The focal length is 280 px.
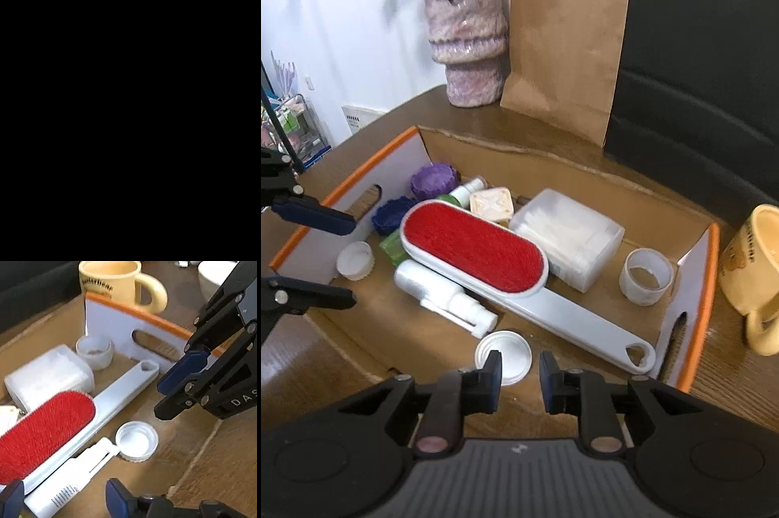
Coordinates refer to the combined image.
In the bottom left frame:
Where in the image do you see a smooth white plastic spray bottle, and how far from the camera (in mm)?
[71, 485], 226 mm

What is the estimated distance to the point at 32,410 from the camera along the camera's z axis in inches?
10.51

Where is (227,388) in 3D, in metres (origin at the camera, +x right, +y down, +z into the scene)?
(0.057, -0.001, 0.154)

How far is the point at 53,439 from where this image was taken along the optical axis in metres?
0.232

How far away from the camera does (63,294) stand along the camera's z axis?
0.471 metres

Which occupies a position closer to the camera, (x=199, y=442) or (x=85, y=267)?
(x=199, y=442)

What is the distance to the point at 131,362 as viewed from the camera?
36.7 centimetres

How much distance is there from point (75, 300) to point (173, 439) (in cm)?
20.7

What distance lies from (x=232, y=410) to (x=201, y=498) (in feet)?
0.414

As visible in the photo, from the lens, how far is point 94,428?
26.1 centimetres

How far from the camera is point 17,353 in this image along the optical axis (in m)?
0.302

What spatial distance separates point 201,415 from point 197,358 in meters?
0.120

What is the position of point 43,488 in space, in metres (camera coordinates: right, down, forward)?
(-0.068, 0.082, 0.218)

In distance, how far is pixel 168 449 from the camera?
28.4 cm

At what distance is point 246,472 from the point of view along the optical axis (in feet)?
0.878

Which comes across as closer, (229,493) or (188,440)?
(229,493)

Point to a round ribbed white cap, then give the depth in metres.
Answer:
[136,441], 0.274 metres

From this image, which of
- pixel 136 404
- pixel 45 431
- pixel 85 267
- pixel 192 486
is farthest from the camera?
pixel 85 267

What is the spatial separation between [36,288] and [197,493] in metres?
0.378

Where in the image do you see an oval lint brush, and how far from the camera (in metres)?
[40, 443], 0.227 metres
